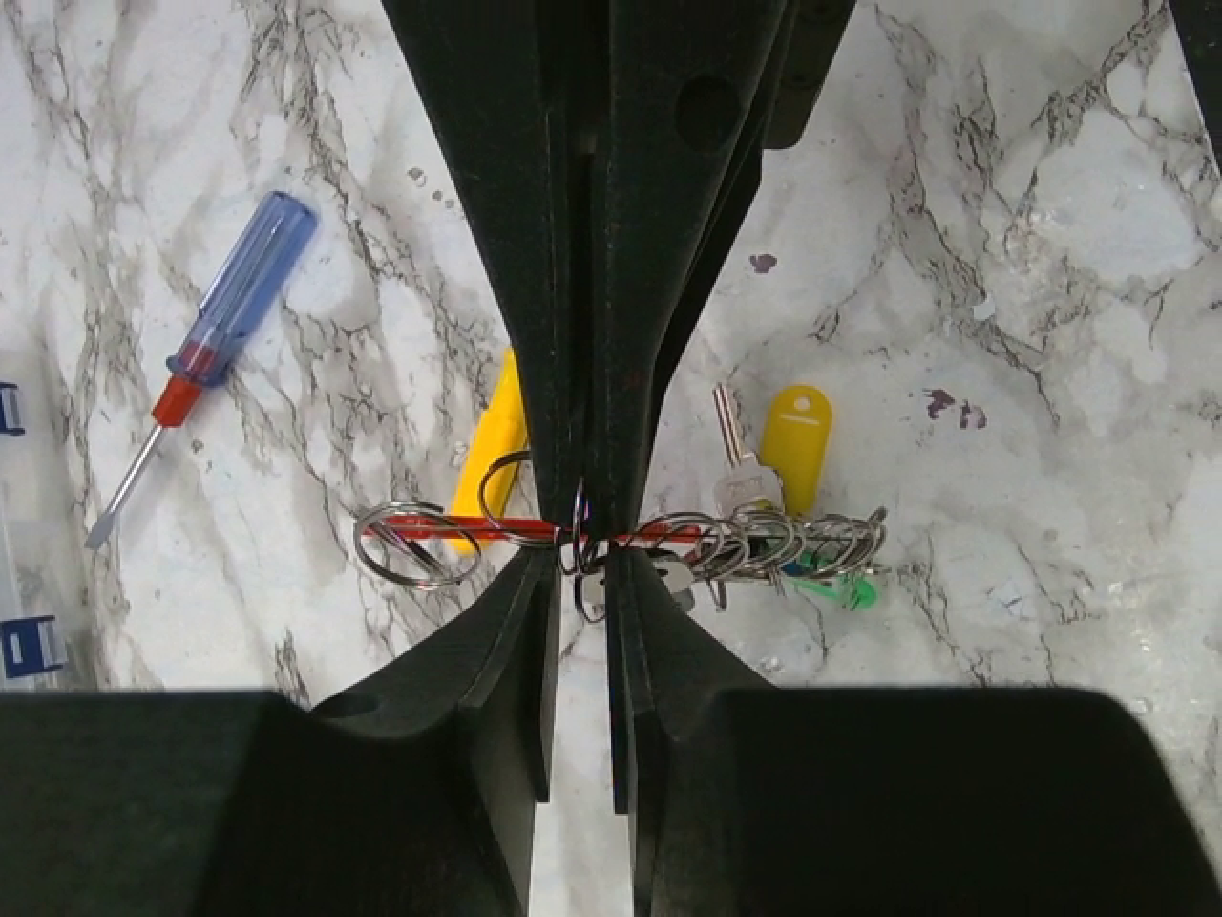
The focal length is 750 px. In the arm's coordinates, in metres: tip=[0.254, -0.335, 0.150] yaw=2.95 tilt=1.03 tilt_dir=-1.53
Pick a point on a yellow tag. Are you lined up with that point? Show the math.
Yellow tag: pixel (799, 415)
Where the gripper would land if it went straight down: (729, 556)
Error right in the picture ≈ 0.027 m
Error up in the picture ≈ 0.049 m
Picture right, in the arm's axes = (cos(yaw), sin(yaw)) = (cos(2.95), sin(2.95)) = (-0.982, 0.190)
Picture up, in the arm's axes = (-sin(yaw), cos(yaw)) = (-0.190, -0.982)
Move = error right × picture right + error up × picture up = 0.027 × (-0.982, 0.190) + 0.049 × (-0.190, -0.982) = (-0.036, -0.043) m
Goal = tip + move = (0.254, -0.335) + (-0.036, -0.043) = (0.218, -0.378) m
Length of the move = √((-0.036)² + (-0.043)²) = 0.056 m
Lined up (within 0.02 m)? 0.056 ≥ 0.02, so no
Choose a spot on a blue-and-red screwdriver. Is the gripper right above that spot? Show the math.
Blue-and-red screwdriver: pixel (239, 297)
Where the gripper would land if it went straight down: (729, 556)
Error right in the picture ≈ -0.217 m
Error up in the picture ≈ 0.117 m
Picture right, in the arm's axes = (cos(yaw), sin(yaw)) = (cos(2.95), sin(2.95)) = (-0.982, 0.190)
Picture up, in the arm's axes = (-sin(yaw), cos(yaw)) = (-0.190, -0.982)
Move = error right × picture right + error up × picture up = -0.217 × (-0.982, 0.190) + 0.117 × (-0.190, -0.982) = (0.191, -0.156) m
Goal = tip + move = (0.254, -0.335) + (0.191, -0.156) = (0.445, -0.491) m
Length of the move = √(0.191² + (-0.156)²) = 0.247 m
Lined up (within 0.02 m)? 0.247 ≥ 0.02, so no
